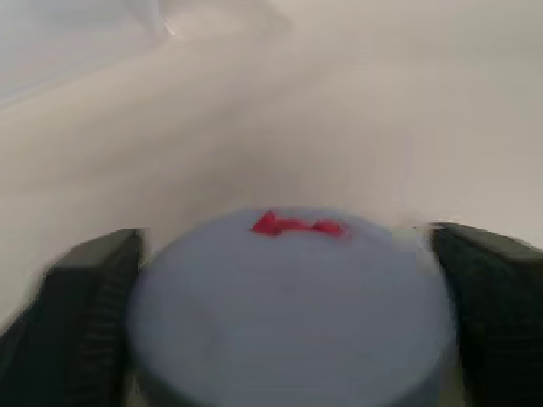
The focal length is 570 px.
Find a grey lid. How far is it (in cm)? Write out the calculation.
Location: (290, 322)
Endpoints: (131, 338), (455, 338)
Size in pixels = 455 - 131 = 324 px
Actual size ≈ 4.5 cm
Distance = focal length · actual size / size in pixels = 570 · 4.5 / 324 = 7.9 cm
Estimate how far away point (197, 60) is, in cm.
16.3
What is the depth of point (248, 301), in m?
0.082
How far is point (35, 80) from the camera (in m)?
0.160
